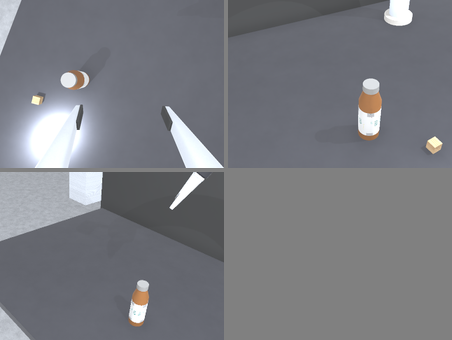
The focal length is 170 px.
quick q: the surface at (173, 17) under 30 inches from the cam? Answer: Yes.
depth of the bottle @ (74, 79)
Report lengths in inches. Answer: The depth is 12.7 inches.
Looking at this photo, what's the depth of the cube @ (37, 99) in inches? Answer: About 17.4 inches from the camera.
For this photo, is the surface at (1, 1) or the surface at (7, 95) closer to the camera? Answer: Looks like the surface at (7, 95).
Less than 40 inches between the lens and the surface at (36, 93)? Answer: Yes.
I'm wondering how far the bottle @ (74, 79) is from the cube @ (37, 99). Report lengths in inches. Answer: Straight line: 7.1 inches.
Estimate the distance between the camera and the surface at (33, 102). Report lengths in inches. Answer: Depth: 17.4 inches.
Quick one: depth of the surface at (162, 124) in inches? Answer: Estimated at 18.0 inches.
